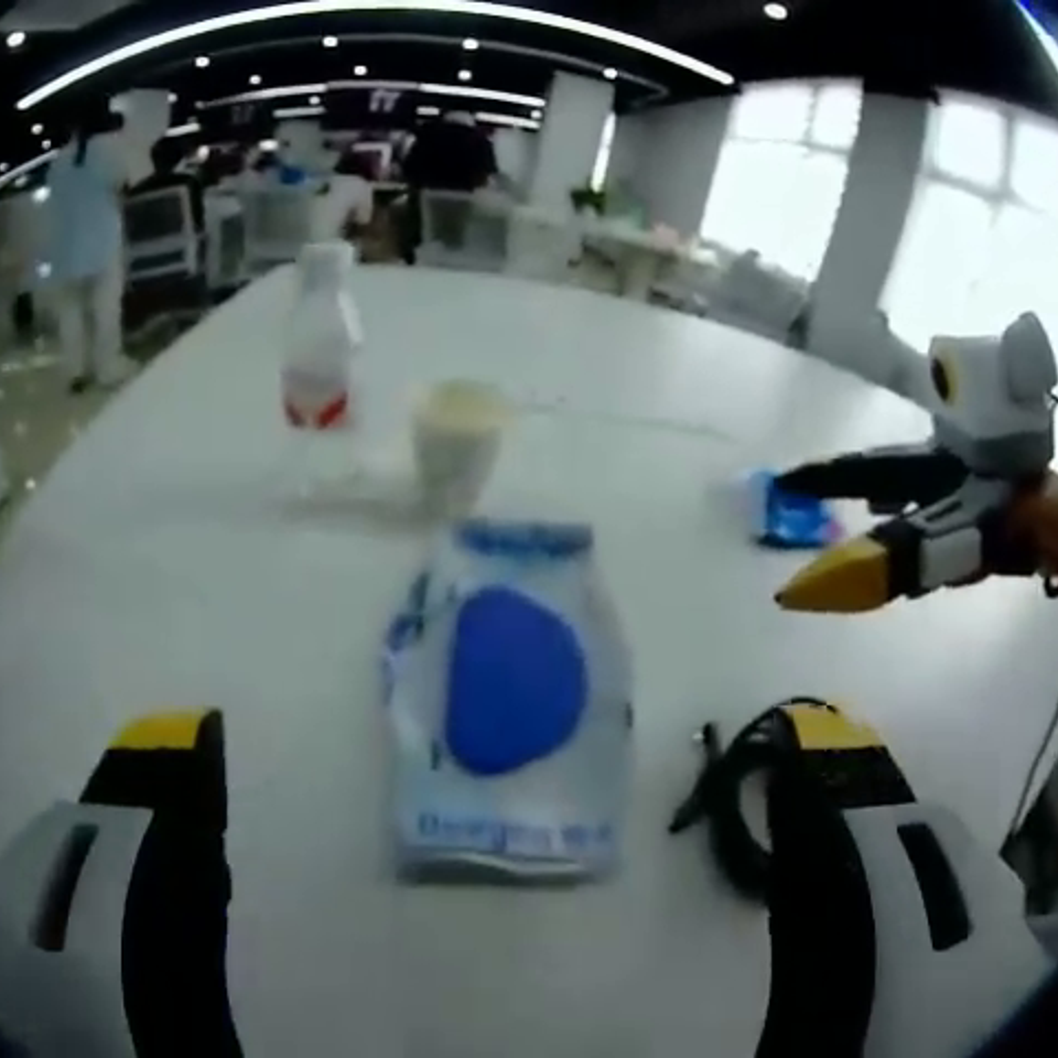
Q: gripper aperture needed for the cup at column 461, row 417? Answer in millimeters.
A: 54 mm
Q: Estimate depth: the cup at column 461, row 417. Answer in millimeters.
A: 297 mm
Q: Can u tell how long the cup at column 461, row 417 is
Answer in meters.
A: 0.095 m
